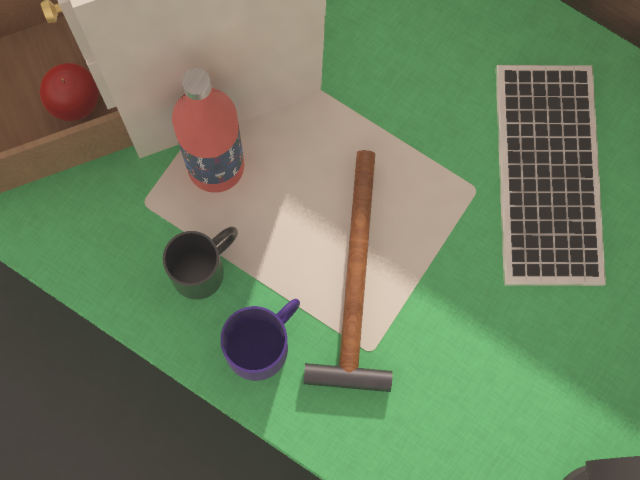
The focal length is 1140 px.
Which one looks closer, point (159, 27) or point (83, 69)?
point (159, 27)

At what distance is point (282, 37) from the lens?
1310mm

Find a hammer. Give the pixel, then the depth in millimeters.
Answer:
(354, 296), 1447 millimeters

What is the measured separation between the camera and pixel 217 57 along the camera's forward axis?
129.4 centimetres

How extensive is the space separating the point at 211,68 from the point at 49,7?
19.4cm

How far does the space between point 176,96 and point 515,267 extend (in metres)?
0.483

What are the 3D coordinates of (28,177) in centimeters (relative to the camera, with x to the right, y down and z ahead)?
(-37.6, -8.1, 147.1)

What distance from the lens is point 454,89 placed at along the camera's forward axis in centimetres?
154.3

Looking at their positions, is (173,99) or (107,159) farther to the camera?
(107,159)

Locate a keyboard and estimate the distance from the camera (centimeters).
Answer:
[549, 176], 150.0 centimeters

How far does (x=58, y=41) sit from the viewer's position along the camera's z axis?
153.3 cm

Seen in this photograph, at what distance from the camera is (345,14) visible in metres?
1.566

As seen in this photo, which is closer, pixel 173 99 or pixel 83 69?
pixel 173 99

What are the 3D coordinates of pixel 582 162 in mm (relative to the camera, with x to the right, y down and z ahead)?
(346, -102, 1505)

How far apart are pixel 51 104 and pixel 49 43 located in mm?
123

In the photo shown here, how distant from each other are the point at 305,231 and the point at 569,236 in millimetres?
343

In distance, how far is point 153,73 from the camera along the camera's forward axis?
1269mm

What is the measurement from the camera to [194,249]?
147.9 centimetres

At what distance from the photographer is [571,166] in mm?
1503
